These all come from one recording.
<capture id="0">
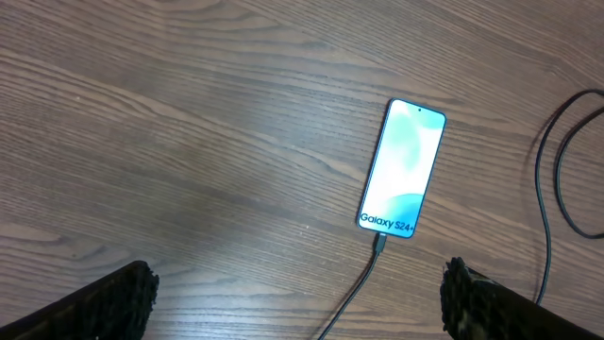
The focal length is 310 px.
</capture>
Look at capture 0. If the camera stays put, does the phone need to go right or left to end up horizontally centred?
Left.
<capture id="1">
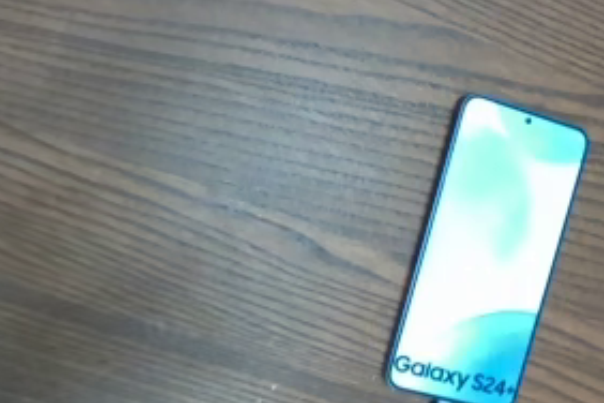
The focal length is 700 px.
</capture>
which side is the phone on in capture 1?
Right.
